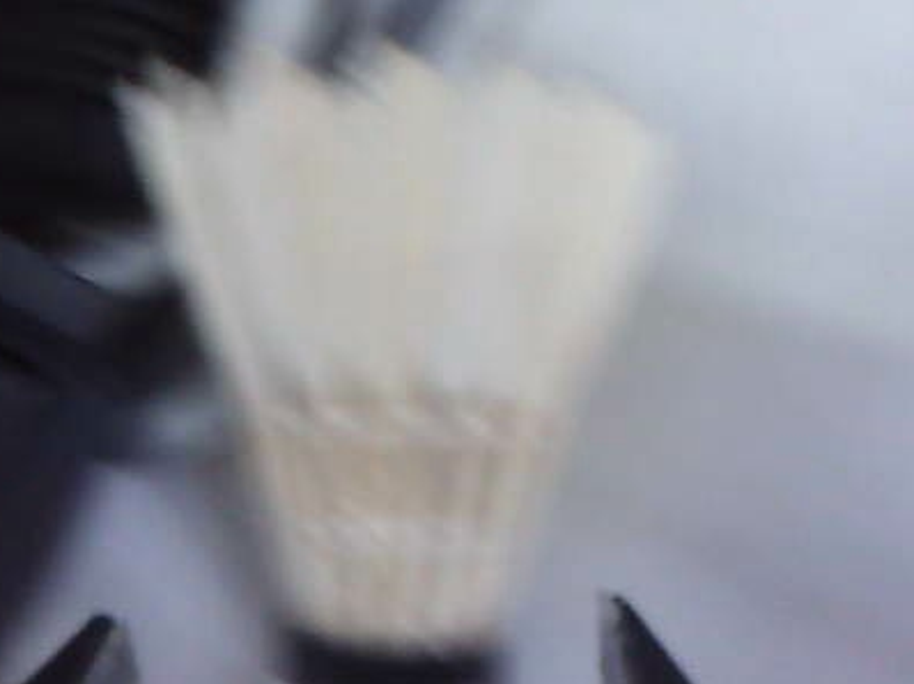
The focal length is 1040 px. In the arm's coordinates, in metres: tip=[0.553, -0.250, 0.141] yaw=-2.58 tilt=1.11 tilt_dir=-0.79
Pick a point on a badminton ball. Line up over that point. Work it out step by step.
Badminton ball: pixel (405, 244)
Spot straight below the gripper: (468, 679)
Offset right in the image ≈ 0.003 m
Offset up in the image ≈ 0.038 m
Image right, in the arm's axes = (cos(yaw), sin(yaw)) = (cos(-2.58), sin(-2.58)) = (-0.846, -0.533)
Image up, in the arm's axes = (-sin(yaw), cos(yaw)) = (0.533, -0.846)
Move = offset right · image right + offset up · image up = 0.003 · (-0.846, -0.533) + 0.038 · (0.533, -0.846) = (0.018, -0.034) m
Goal = tip + move = (0.553, -0.250) + (0.018, -0.034) = (0.571, -0.284) m
Length of the move = √(0.018² + (-0.034)²) = 0.038 m
Already lined up (within 0.02 m)? 0.038 ≥ 0.02, so no
